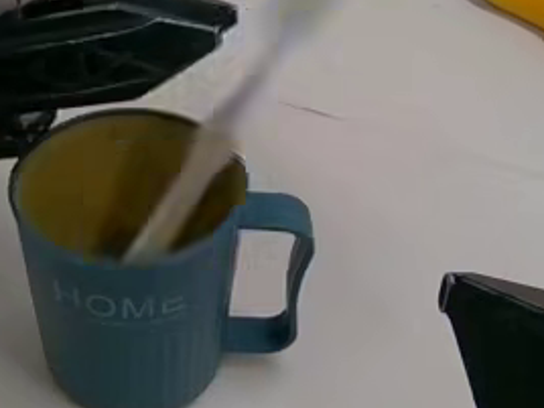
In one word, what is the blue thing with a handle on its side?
Mug

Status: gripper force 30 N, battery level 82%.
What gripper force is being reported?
30 N

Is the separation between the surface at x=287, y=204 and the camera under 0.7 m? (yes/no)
yes

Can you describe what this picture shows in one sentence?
A blue mug with the word HOME on it stands on a white surface with a long, thin, pale object sticking out of it, and black gripper parts show at the edges.

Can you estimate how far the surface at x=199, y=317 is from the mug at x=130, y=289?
0.031 m

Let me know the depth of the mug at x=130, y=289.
0.233 m

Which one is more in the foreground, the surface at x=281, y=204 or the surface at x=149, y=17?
the surface at x=149, y=17

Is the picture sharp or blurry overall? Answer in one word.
Blurry

